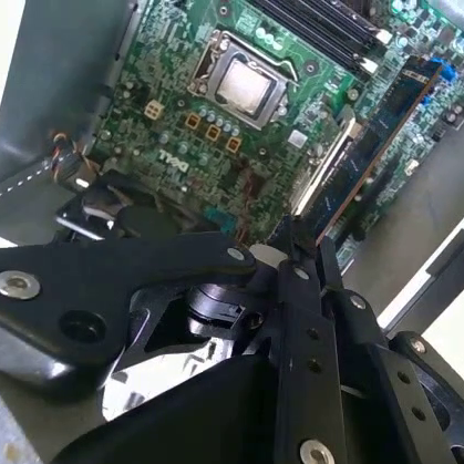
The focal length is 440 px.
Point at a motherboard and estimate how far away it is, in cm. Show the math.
Pixel: (245, 100)
Edge pixels: (130, 47), (424, 158)
Size in pixels = √((424 - 130)² + (158 - 47)²) = 314 px
True size ≈ 25.0 cm
Depth = focal length · true size / size in pixels = 440 · 25.0 / 314 = 35.0 cm
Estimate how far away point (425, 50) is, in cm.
33.0
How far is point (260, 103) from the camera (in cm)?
34.6
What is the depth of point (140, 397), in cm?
50.3
